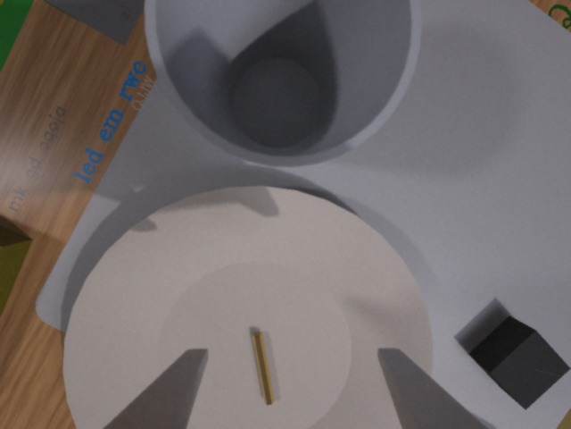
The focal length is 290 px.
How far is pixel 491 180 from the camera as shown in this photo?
180 mm

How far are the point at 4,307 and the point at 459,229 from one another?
11.01 inches

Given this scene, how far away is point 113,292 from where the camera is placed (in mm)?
159

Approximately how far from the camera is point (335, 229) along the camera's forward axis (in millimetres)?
162

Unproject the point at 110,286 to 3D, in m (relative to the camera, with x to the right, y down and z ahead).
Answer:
(-0.096, 0.039, 0.158)

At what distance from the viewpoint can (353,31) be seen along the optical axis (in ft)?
0.374

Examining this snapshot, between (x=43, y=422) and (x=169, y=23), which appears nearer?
(x=169, y=23)

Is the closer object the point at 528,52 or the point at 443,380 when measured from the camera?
the point at 528,52

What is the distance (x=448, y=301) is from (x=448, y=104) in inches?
4.86

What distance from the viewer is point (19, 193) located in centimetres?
16.5

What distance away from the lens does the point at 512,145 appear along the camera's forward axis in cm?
17.9

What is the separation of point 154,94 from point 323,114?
3.75 inches

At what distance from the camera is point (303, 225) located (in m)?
0.162

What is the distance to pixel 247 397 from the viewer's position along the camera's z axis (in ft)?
0.597

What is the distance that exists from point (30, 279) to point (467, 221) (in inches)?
10.52

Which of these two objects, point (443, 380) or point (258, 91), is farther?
point (443, 380)

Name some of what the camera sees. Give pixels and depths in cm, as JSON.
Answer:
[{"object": "block", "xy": [519, 361], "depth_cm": 17.4}, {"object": "plate", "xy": [238, 291], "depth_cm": 17.4}, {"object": "cup", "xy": [285, 71], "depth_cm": 16.2}]

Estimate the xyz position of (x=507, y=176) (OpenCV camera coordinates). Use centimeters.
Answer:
(13.8, -2.4, 18.1)
